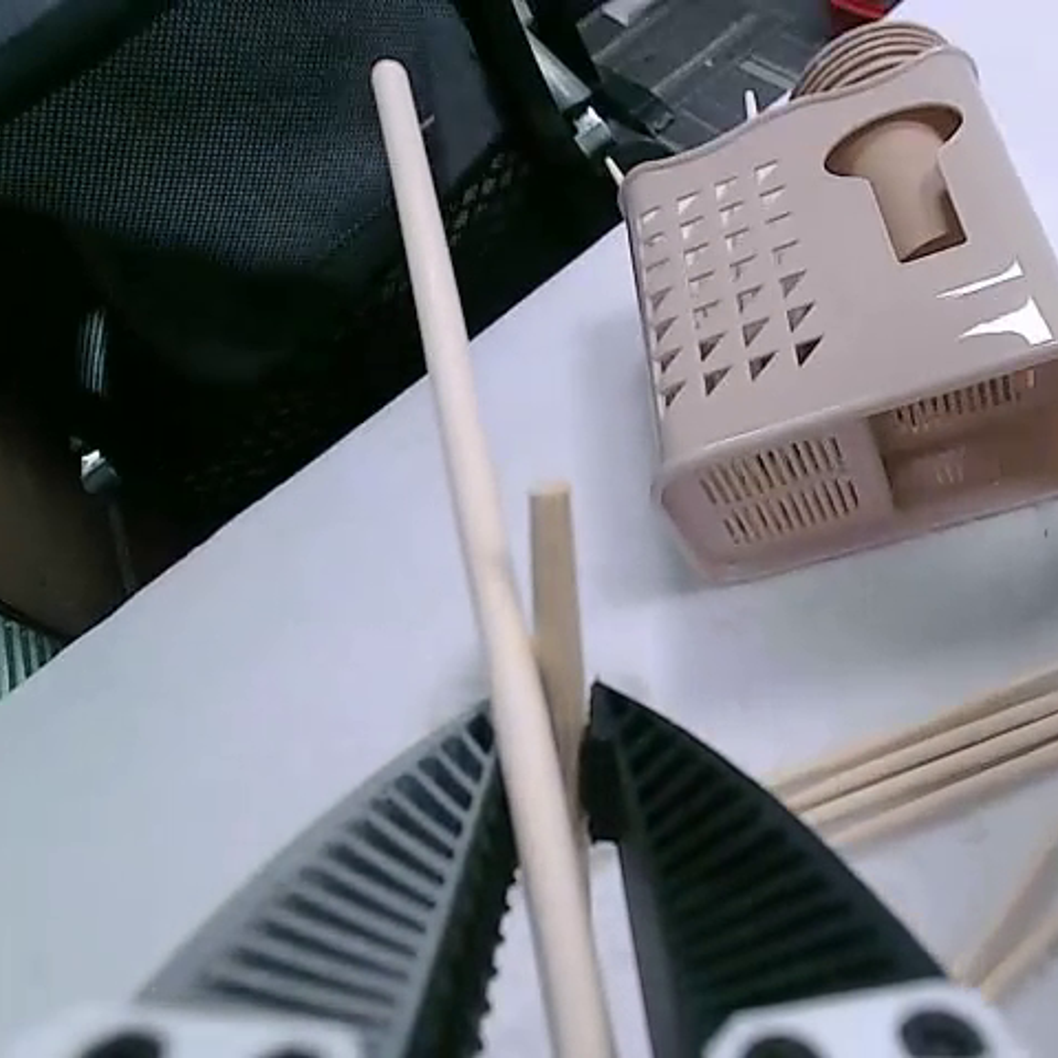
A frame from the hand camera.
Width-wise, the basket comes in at 12.3 centimeters.
